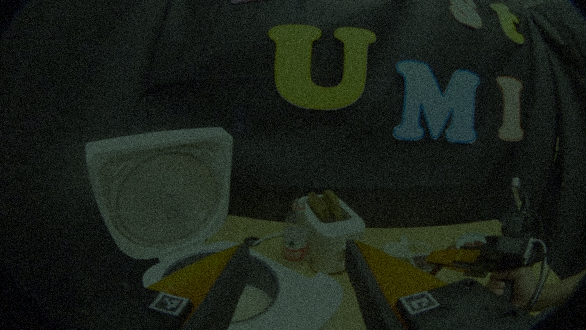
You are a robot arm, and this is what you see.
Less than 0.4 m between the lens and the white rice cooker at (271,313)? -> Yes
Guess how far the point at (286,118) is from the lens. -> 0.729 m
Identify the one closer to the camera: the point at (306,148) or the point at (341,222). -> The point at (341,222)
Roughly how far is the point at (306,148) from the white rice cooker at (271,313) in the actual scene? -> 0.588 m
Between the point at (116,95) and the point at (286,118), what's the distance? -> 0.649 m
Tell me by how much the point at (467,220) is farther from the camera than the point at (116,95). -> 0.175 m
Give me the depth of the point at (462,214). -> 0.744 m
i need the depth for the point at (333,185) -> 0.782 m
